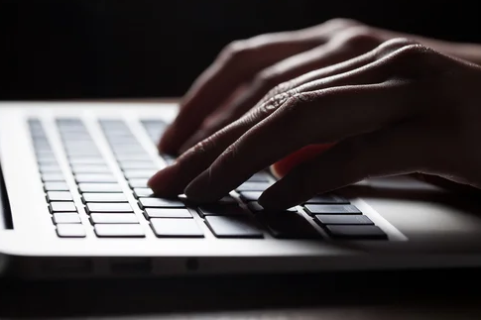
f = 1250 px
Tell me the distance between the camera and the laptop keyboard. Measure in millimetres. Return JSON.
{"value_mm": 403}
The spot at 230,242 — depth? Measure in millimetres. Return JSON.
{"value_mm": 376}
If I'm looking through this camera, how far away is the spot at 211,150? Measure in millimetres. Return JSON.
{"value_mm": 436}
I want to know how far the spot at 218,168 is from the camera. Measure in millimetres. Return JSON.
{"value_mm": 416}
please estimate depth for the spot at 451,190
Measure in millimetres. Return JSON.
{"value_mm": 449}
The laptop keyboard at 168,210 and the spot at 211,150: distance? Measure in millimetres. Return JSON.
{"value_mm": 40}
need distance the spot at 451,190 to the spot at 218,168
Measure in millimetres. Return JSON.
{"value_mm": 90}
